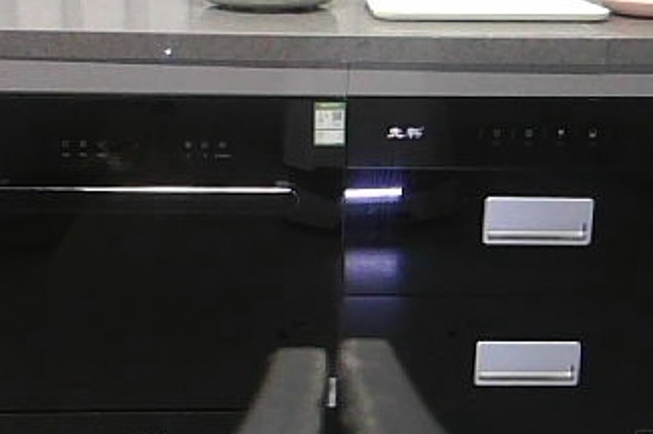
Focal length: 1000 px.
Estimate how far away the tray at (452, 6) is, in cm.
160.5
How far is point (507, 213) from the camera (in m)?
1.500
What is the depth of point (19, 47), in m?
1.391
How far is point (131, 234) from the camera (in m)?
1.471
